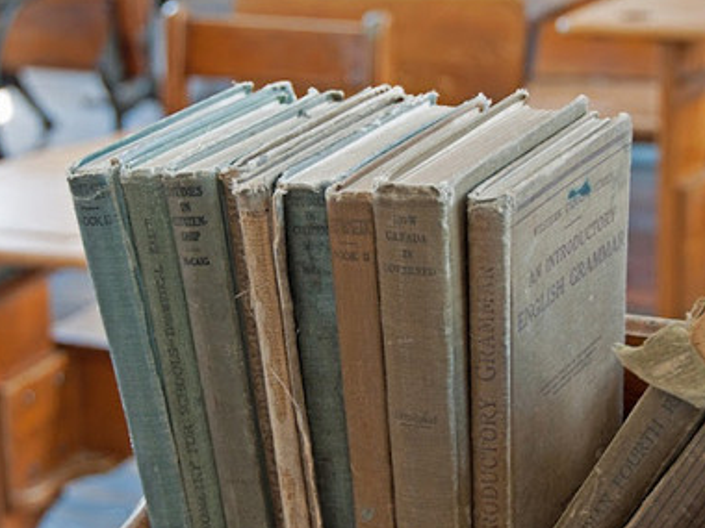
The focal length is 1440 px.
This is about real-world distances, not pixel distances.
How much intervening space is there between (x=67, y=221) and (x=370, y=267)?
1.37 m

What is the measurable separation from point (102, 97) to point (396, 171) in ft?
18.2

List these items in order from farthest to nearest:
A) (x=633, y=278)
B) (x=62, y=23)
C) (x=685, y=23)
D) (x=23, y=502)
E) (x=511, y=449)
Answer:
(x=62, y=23), (x=633, y=278), (x=685, y=23), (x=23, y=502), (x=511, y=449)

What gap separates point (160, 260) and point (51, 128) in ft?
15.7

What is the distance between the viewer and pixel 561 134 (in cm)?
84

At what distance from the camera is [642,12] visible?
112 inches

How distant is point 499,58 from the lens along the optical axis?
2856 millimetres

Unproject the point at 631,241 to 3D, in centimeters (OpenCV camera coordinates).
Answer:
(80, -6, 414)

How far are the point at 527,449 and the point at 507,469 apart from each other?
0.03m

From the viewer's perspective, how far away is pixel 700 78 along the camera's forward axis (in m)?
2.99

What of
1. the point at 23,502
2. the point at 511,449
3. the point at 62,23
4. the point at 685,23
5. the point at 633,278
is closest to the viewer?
the point at 511,449

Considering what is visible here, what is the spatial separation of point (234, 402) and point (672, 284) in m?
2.32

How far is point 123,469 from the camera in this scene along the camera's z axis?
3022 mm

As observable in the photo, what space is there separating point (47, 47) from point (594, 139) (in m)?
4.72

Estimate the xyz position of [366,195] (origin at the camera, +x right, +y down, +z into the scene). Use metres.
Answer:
(0.01, -0.04, 0.74)

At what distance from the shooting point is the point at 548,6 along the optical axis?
136 inches

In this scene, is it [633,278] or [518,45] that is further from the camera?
[633,278]

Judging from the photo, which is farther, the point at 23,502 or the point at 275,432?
the point at 23,502

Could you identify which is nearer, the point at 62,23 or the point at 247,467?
the point at 247,467

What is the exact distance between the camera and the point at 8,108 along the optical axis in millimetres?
6052

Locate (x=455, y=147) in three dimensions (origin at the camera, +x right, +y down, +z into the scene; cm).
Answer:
(6, -6, 80)

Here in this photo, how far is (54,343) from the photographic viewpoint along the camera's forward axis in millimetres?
2230

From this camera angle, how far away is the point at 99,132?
569cm
